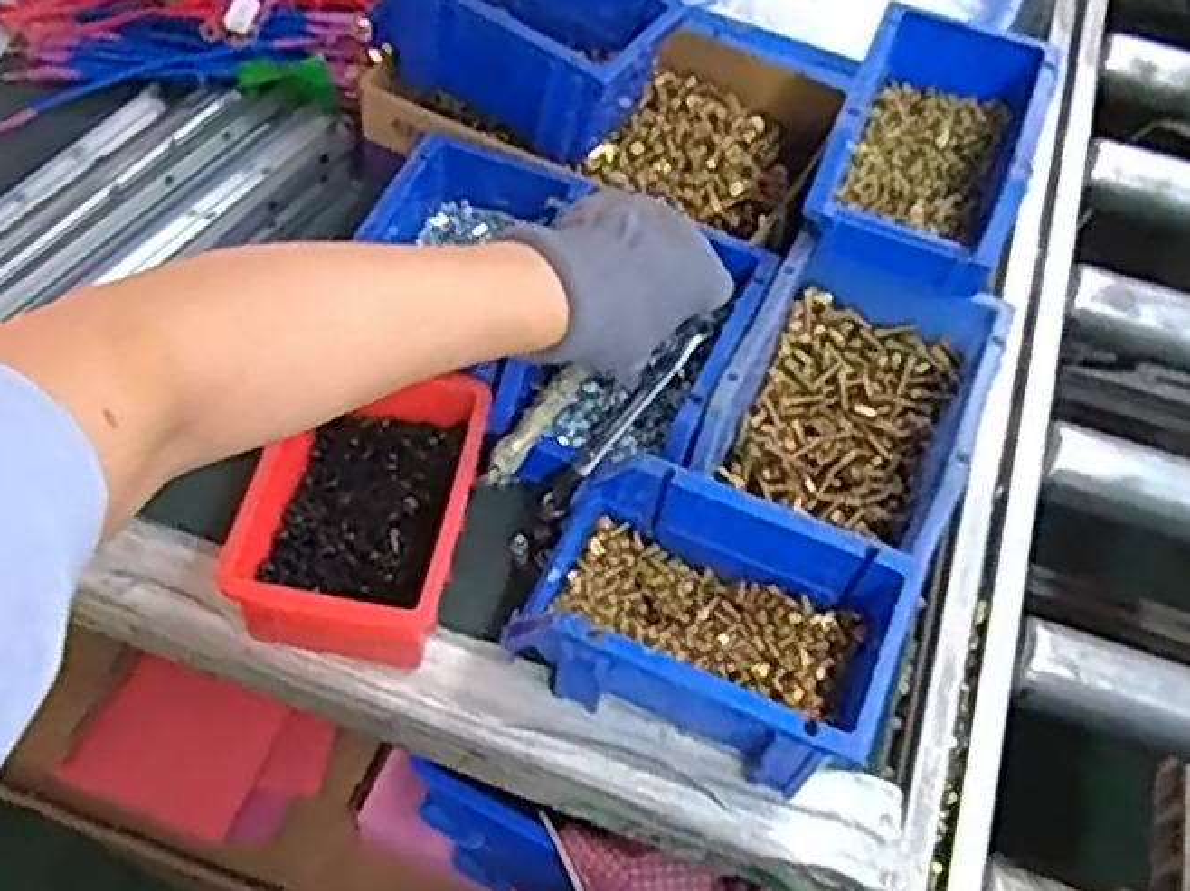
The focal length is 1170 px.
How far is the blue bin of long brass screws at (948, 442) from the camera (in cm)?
59.8
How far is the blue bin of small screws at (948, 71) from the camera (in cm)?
63.6
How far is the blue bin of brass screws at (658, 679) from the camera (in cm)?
53.3
